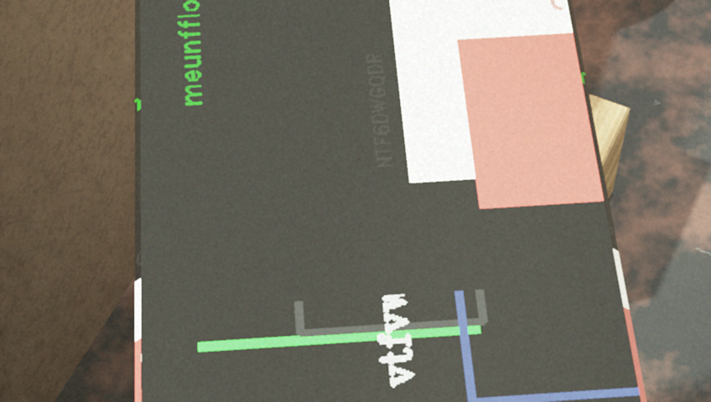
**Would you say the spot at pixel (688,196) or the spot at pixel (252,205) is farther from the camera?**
The spot at pixel (688,196) is further.

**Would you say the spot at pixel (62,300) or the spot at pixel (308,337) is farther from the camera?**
The spot at pixel (62,300) is further.

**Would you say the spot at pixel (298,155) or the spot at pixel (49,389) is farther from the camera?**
The spot at pixel (49,389) is further.

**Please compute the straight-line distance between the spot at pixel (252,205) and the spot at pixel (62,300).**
I get 235 mm.

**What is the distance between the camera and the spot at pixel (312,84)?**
The depth is 221 mm.

